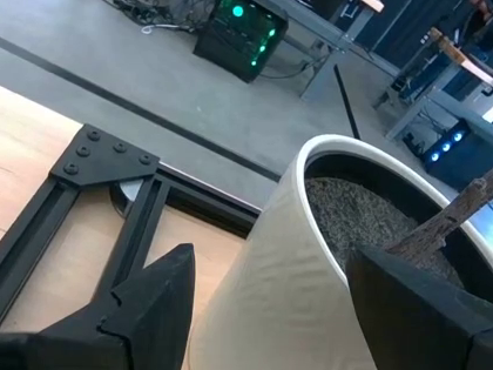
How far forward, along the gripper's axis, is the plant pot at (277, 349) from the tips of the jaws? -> roughly 0.021 m
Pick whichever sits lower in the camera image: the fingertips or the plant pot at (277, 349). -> the plant pot at (277, 349)
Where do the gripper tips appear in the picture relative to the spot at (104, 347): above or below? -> above
